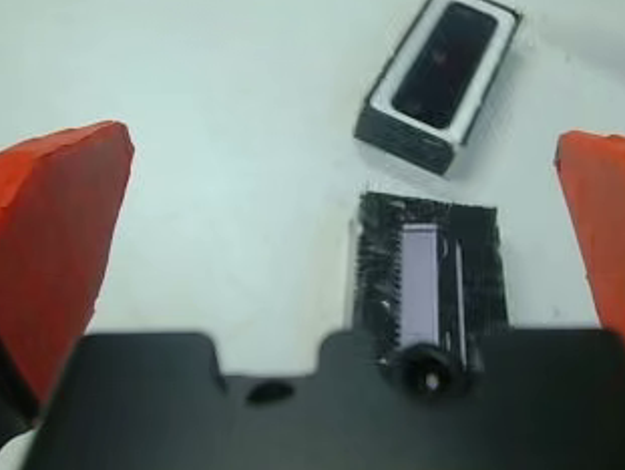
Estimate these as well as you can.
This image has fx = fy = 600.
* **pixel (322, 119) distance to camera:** 0.29 meters
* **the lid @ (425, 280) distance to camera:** 0.22 meters
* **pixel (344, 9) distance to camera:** 0.33 meters
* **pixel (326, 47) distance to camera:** 0.31 meters
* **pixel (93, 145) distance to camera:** 0.11 meters
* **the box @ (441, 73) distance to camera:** 0.28 meters
